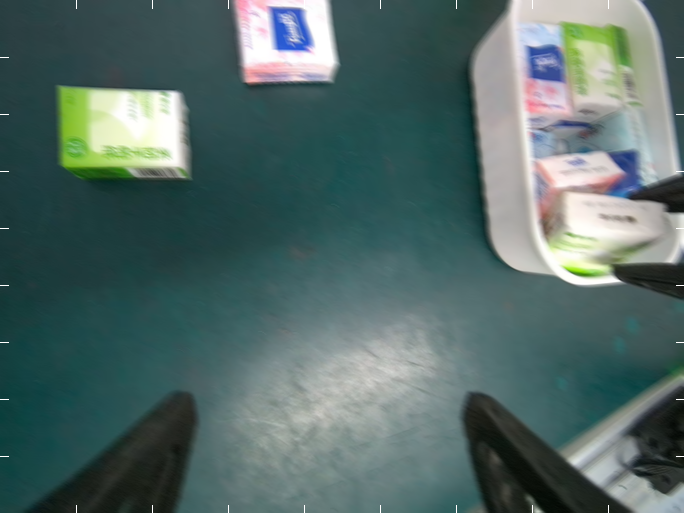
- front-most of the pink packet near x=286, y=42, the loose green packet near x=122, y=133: loose green packet
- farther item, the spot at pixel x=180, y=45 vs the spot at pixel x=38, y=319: spot at pixel x=180, y=45
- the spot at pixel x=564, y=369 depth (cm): 29.9
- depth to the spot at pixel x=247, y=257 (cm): 22.3
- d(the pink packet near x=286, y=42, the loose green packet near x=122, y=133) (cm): 13.0
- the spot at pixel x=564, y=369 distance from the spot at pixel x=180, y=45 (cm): 44.3
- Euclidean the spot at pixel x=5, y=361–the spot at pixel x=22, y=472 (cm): 6.8
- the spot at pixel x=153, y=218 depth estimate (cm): 20.7
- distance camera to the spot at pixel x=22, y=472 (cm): 18.1
